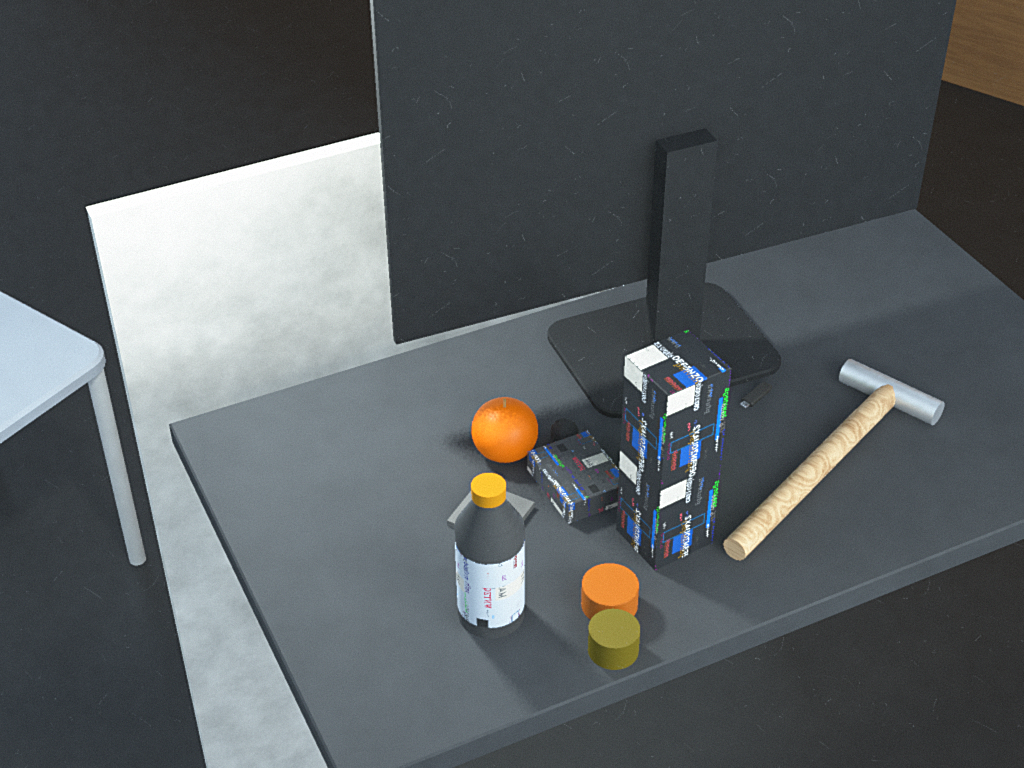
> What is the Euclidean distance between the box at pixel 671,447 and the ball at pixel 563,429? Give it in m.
About 0.23 m, straight-line.
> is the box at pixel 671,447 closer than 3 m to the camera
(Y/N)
Y.
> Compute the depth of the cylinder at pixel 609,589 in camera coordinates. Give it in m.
Depth: 1.46 m.
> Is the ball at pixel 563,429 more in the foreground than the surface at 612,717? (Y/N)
Y.
